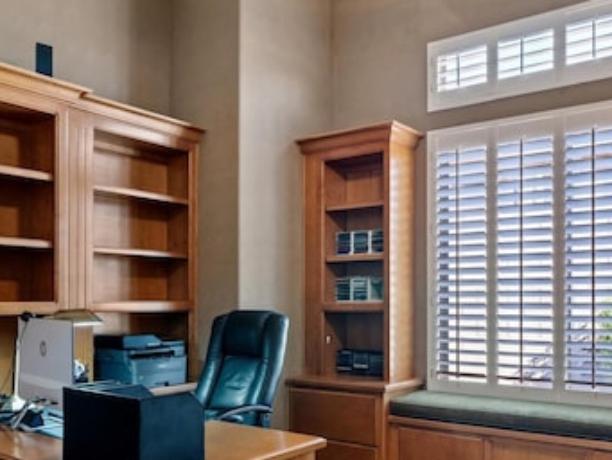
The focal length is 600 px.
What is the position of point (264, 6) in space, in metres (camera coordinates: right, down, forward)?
(-0.25, -1.55, 4.51)

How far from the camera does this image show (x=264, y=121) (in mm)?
4463

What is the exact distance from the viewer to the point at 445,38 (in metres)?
4.33

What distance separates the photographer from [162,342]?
414 cm

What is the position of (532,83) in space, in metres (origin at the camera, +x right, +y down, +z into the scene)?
(1.47, -0.95, 3.83)

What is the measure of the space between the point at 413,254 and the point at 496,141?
99 cm

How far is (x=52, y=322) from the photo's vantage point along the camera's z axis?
282 centimetres

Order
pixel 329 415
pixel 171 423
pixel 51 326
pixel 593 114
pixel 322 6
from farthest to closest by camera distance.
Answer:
pixel 322 6 > pixel 329 415 > pixel 593 114 > pixel 51 326 > pixel 171 423

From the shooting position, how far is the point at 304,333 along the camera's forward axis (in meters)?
4.57

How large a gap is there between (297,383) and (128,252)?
141 centimetres

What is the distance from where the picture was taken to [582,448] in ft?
9.74

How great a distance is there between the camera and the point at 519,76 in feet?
12.8

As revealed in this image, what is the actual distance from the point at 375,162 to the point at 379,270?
0.80 m

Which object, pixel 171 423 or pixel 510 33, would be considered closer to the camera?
pixel 171 423

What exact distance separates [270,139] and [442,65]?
4.40 feet

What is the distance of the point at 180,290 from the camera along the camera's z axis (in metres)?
4.49

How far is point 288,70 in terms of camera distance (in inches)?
184

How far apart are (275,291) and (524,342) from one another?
1.80 metres

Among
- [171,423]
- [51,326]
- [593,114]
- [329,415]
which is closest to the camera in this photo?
[171,423]

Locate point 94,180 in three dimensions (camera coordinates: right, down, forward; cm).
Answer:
(-129, -29, 412)

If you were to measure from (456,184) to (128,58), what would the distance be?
8.01ft

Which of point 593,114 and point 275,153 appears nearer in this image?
point 593,114

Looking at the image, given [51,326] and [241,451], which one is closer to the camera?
[241,451]
